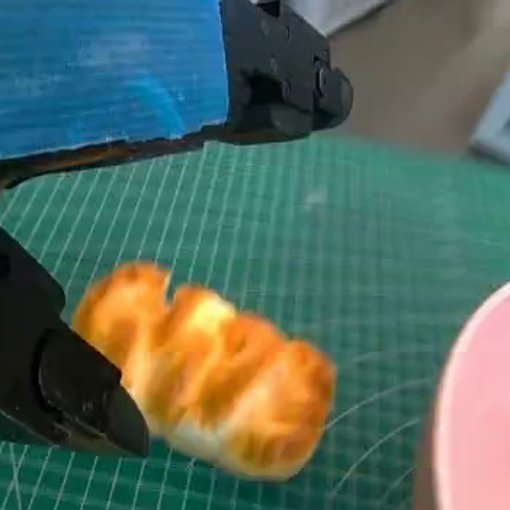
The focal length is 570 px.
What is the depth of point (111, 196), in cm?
33.4
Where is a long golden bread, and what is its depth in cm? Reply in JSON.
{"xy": [239, 394], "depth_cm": 21.3}
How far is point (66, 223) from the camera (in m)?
0.32
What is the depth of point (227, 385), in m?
0.21
